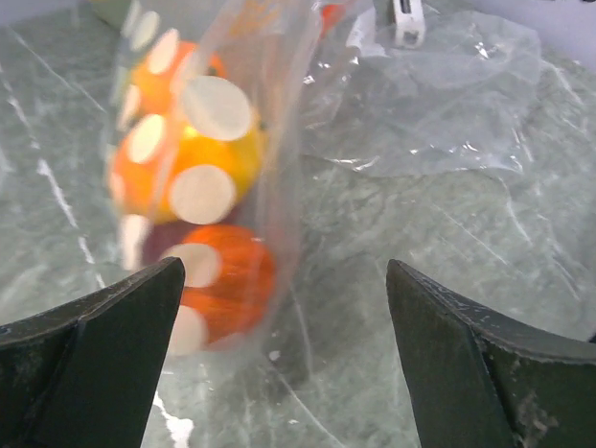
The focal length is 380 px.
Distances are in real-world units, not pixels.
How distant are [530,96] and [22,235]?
21.77 inches

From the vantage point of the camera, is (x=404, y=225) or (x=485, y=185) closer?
(x=404, y=225)

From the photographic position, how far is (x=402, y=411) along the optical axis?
25.9 centimetres

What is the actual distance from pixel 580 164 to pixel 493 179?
0.324 feet

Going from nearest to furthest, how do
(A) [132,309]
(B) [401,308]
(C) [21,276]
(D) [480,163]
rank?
(A) [132,309] < (B) [401,308] < (C) [21,276] < (D) [480,163]

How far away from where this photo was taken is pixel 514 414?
66mm

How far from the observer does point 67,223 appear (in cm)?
33.8

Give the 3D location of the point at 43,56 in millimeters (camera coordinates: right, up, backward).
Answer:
(-320, 211, -467)

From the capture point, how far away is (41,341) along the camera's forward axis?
0.070m

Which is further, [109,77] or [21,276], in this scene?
[109,77]

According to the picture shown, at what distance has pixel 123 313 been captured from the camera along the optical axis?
10.2 centimetres

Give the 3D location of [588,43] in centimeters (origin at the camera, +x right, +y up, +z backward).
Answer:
(38.4, 23.8, -48.9)

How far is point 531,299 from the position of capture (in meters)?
0.304

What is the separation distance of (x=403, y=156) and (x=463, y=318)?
315 millimetres

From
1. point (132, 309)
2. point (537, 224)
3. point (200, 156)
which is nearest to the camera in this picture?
point (132, 309)

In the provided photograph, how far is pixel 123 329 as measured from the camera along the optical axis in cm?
10.2

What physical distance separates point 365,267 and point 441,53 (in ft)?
1.078

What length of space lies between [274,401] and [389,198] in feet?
0.670

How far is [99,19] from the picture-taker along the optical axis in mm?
512

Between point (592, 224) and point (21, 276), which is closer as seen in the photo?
point (21, 276)

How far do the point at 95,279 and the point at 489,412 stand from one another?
31.2 cm

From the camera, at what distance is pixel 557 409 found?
0.056 meters

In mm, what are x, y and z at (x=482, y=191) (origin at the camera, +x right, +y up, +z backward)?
(179, 32, -361)
